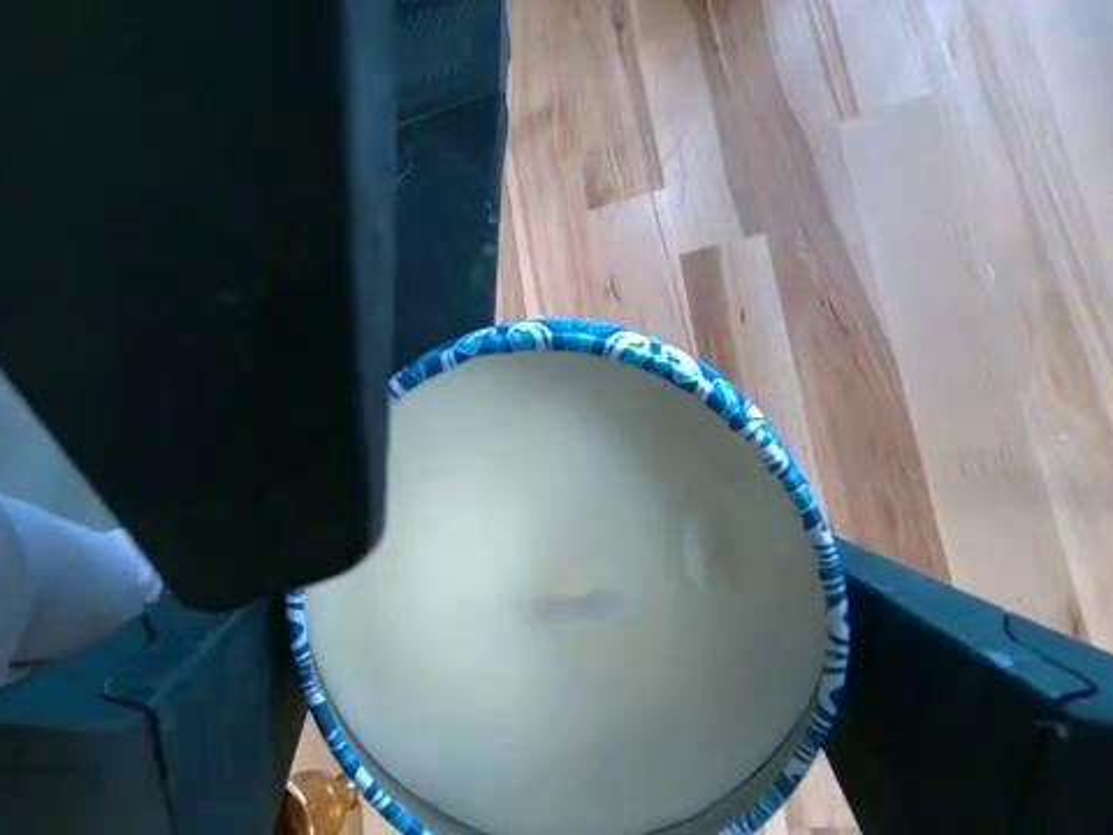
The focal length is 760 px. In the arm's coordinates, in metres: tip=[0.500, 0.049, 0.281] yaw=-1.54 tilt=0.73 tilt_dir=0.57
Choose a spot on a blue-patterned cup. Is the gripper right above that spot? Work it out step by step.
Blue-patterned cup: pixel (571, 578)
Where the gripper would land: (562, 547)
Gap right in the image ≈ 0.004 m
Gap up in the image ≈ -0.005 m
Image right, in the arm's axes = (cos(yaw), sin(yaw)) = (cos(-1.54), sin(-1.54)) = (0.031, -1.000)
Image up, in the arm's axes = (-sin(yaw), cos(yaw)) = (1.000, 0.031)
Move = gap right × image right + gap up × image up = 0.004 × (0.031, -1.000) + (-0.005) × (1.000, 0.031) = (-0.005, -0.004) m
Goal = tip + move = (0.500, 0.049) + (-0.005, -0.004) = (0.495, 0.045) m
Length of the move = √((-0.005)² + (-0.004)²) = 0.006 m
Lined up (within 0.02 m)? 0.006 < 0.02, so yes
